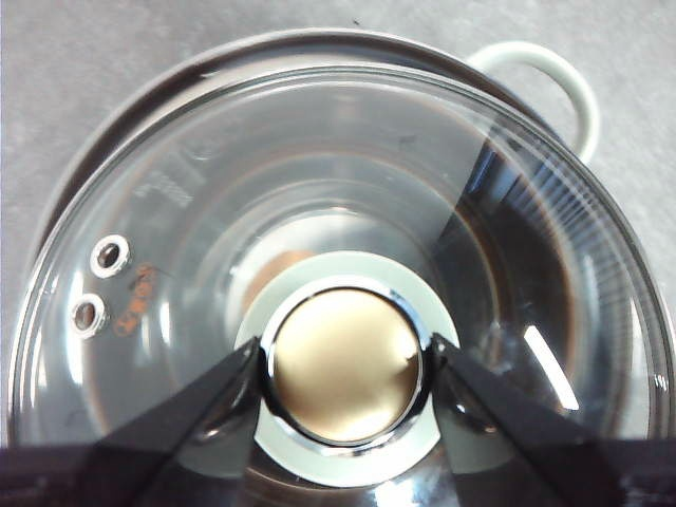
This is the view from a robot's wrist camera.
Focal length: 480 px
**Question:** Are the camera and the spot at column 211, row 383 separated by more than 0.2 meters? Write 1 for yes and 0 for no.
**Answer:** 0

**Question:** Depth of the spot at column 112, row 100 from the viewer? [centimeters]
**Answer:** About 33.9 centimeters

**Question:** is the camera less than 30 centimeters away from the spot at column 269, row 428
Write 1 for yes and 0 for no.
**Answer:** 1

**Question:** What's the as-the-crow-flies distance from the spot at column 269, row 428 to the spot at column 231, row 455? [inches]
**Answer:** About 0.9 inches

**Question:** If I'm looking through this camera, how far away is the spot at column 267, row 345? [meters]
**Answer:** About 0.117 meters

